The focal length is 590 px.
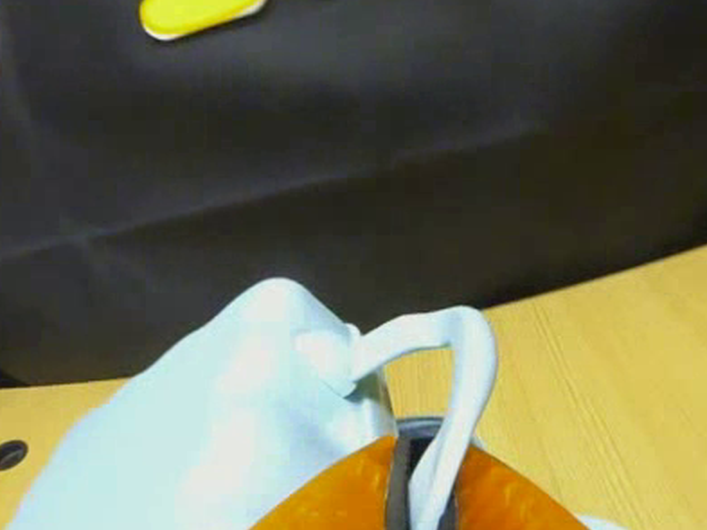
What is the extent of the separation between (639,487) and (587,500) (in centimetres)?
3.4

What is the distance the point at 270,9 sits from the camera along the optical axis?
0.400 m

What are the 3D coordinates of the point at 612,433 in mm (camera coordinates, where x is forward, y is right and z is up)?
(350, 173, -138)

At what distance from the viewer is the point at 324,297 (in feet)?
1.736

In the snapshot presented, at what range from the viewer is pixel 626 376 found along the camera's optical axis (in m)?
0.393

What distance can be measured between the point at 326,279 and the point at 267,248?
0.063m

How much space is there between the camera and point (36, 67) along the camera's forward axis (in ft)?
1.392

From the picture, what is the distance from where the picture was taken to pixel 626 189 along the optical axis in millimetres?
466

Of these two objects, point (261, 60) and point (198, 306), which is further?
point (198, 306)

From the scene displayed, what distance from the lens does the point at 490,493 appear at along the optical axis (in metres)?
0.114

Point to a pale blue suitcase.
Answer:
(182, 444)

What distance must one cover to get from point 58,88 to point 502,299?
1.531 feet

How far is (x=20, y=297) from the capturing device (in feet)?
1.750

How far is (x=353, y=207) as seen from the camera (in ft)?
1.568

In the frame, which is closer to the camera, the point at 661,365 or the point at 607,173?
the point at 661,365

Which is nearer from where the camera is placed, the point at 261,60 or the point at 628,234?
the point at 261,60

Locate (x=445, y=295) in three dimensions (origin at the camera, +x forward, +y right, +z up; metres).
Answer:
(0.529, 0.085, -0.034)

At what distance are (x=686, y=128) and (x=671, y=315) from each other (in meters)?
0.191
